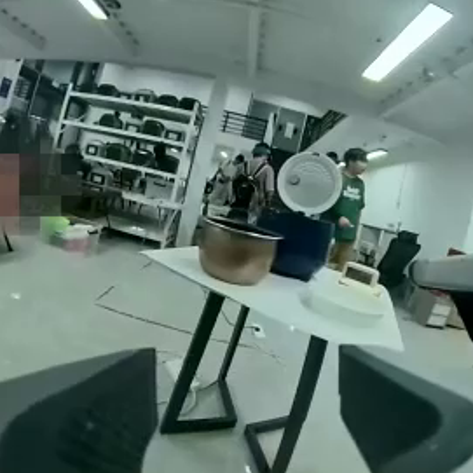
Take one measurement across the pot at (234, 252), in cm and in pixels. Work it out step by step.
Real span ~ 18.6 cm
Edge pixels: (200, 245), (273, 260)
Span in pixels = sqrt((273 - 200)**2 + (260 - 245)**2) = 75 px
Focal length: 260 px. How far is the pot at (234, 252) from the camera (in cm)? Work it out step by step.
Distance = focal length * real span / span in pixels = 260 * 18.6 / 75 = 64.5 cm
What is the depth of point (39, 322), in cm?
123.8
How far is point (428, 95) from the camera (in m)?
2.911
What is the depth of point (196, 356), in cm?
81.3
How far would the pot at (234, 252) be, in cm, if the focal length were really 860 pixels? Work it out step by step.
Distance = focal length * real span / span in pixels = 860 * 18.6 / 75 = 213.3 cm
